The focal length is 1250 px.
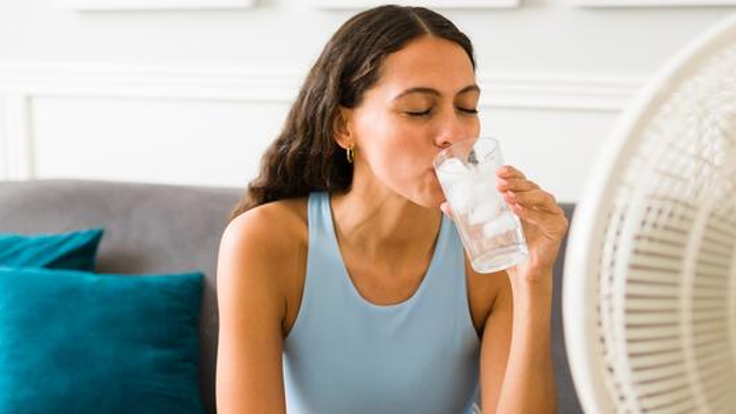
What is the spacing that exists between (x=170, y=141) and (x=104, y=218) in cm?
38

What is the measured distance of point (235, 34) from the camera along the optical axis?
2.81 metres

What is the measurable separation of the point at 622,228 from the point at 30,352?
173 centimetres

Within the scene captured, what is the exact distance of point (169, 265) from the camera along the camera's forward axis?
250 cm

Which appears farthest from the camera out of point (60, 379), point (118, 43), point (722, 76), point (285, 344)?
point (118, 43)

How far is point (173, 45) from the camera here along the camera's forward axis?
2879mm

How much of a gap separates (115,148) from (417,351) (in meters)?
1.41

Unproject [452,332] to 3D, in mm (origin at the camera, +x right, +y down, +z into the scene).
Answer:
(122, 180, 1789)

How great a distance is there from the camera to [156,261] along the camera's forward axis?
2513mm

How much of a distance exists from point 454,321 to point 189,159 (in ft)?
4.16

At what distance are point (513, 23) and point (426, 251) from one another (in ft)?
2.83

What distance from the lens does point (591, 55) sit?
2.49m

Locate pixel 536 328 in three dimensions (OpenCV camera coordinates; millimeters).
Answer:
(213, 153, 1574)

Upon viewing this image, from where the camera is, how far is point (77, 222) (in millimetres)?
2605

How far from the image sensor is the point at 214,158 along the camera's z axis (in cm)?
288

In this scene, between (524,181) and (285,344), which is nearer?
(524,181)

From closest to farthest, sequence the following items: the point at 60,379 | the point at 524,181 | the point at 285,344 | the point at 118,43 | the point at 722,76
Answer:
the point at 722,76 < the point at 524,181 < the point at 285,344 < the point at 60,379 < the point at 118,43

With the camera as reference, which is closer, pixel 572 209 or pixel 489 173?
pixel 489 173

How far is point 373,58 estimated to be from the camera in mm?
1667

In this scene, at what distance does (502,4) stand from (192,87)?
754 millimetres

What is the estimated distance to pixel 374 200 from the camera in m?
1.81

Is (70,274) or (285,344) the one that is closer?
(285,344)

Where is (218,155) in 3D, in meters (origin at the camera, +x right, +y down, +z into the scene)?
(-0.34, -0.12, 2.87)
